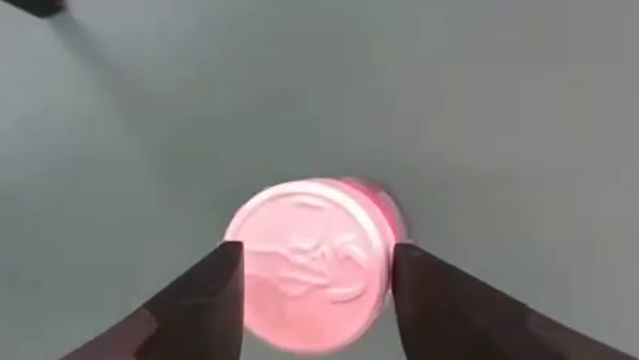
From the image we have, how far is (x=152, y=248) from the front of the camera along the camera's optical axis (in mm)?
204

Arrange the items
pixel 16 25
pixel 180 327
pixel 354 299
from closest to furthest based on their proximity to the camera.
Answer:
1. pixel 180 327
2. pixel 354 299
3. pixel 16 25

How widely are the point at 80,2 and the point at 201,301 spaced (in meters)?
0.176

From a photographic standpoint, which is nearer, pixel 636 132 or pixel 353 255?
pixel 353 255

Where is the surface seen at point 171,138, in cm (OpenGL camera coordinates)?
(-6.1, 1.7, -20.3)

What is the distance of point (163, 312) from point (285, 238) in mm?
48

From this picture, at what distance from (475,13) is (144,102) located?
0.445 ft

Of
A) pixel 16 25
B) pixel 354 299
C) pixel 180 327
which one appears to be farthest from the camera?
pixel 16 25

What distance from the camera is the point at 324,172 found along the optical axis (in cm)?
20.4

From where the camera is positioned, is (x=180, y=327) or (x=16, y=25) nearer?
(x=180, y=327)

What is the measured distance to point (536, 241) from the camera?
0.205 meters

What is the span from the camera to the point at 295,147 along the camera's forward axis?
20.3 centimetres

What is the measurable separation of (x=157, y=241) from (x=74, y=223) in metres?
0.036

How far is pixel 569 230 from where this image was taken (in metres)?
0.204

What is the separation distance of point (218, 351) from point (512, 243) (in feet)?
0.515

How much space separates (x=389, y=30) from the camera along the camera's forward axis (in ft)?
0.662

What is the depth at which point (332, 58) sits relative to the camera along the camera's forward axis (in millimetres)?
202

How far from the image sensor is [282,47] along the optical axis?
20.2 cm

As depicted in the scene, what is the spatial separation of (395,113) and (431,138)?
17 millimetres

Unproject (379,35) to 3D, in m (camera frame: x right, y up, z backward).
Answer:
(0.023, 0.057, -0.202)

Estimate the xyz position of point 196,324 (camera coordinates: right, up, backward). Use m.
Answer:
(-0.017, -0.020, -0.067)

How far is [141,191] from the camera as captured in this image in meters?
0.204

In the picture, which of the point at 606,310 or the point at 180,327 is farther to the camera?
the point at 606,310
